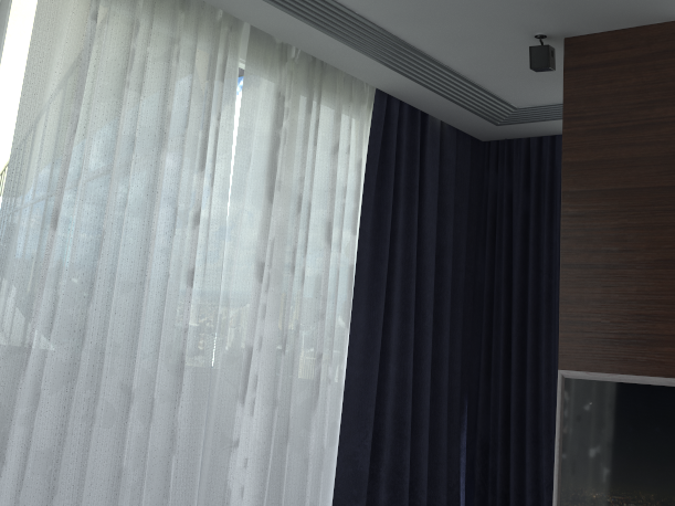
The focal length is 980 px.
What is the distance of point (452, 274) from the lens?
5.65 metres

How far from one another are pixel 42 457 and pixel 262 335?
1173 millimetres

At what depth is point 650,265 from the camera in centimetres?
374

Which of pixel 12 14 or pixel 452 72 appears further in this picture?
pixel 452 72

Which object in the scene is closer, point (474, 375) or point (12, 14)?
point (12, 14)

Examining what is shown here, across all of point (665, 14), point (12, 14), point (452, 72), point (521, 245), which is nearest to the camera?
point (12, 14)

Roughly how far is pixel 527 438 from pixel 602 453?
1693mm

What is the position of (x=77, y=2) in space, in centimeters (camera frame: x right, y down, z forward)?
(-97, -93, 351)

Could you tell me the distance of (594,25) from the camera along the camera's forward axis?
3925 millimetres

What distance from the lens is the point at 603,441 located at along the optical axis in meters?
3.74

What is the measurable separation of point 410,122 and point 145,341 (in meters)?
2.15

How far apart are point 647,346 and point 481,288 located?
81.6 inches

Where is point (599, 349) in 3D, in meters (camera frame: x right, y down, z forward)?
(0.97, 0.35, 3.82)

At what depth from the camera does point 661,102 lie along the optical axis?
150 inches

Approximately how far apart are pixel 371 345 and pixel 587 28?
1.87 metres

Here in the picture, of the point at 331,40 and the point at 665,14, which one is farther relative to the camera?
the point at 331,40

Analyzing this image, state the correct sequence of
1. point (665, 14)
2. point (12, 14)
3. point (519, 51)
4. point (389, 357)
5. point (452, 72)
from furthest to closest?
point (389, 357) → point (452, 72) → point (519, 51) → point (665, 14) → point (12, 14)

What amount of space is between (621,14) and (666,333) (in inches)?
47.4

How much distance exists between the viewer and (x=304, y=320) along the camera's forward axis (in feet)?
15.1

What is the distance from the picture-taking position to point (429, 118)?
540 cm

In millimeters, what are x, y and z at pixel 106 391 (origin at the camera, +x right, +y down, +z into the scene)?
(-855, 509, 3671)

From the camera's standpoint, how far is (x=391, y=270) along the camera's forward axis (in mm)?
5105

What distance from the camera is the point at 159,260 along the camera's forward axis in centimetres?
386
